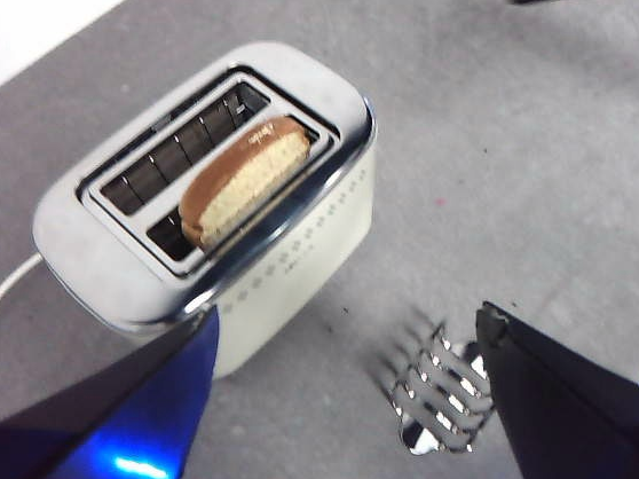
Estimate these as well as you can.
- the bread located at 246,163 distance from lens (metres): 0.34
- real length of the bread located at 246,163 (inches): 4
